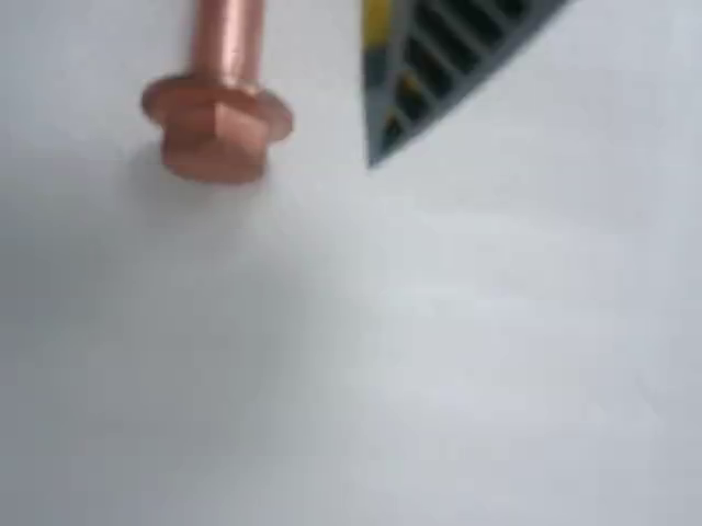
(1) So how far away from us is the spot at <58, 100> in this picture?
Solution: 16.7 centimetres or so.
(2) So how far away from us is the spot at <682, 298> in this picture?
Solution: 14.7 centimetres or so.
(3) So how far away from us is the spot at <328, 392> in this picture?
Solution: 16.4 centimetres or so.
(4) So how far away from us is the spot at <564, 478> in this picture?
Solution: 15.5 centimetres or so.
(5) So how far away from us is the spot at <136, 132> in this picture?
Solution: 16.6 centimetres or so.
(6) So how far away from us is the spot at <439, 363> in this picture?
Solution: 15.8 centimetres or so.
